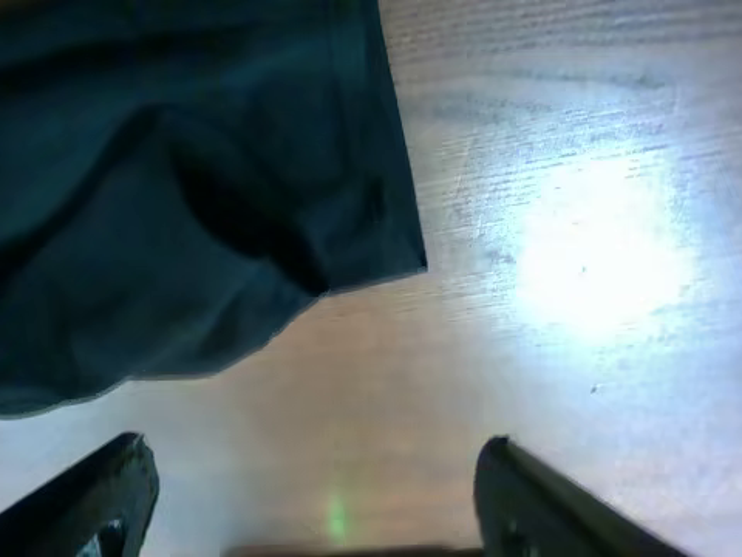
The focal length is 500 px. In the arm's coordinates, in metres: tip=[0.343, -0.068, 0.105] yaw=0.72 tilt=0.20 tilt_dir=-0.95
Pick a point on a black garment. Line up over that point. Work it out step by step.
Black garment: at (118, 175)
Going straight down, the gripper lands at: (322, 194)
Offset right in the picture ≈ -0.075 m
Offset up in the picture ≈ 0.007 m
Picture right, in the arm's axes = (cos(yaw), sin(yaw)) = (cos(0.72), sin(0.72)) = (0.752, 0.659)
Picture up, in the arm's axes = (-sin(yaw), cos(yaw)) = (-0.659, 0.752)
Move = offset right × picture right + offset up × picture up = -0.075 × (0.752, 0.659) + 0.007 × (-0.659, 0.752) = (-0.061, -0.044) m
New position = tip + move = (0.343, -0.068) + (-0.061, -0.044) = (0.282, -0.112) m
Length of the move = √((-0.061)² + (-0.044)²) = 0.075 m
Lined up already (within 0.02 m)? 0.075 ≥ 0.02, so no
